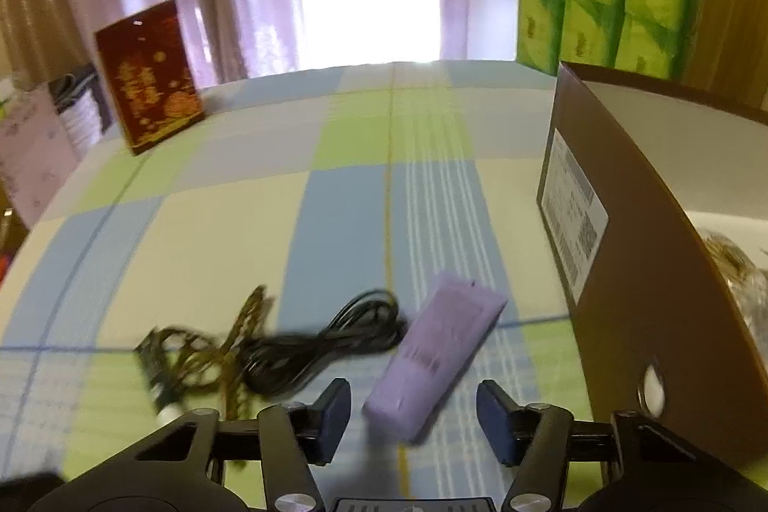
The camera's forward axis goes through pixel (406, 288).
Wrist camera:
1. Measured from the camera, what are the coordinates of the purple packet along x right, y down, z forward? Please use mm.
(11, 31, 194)
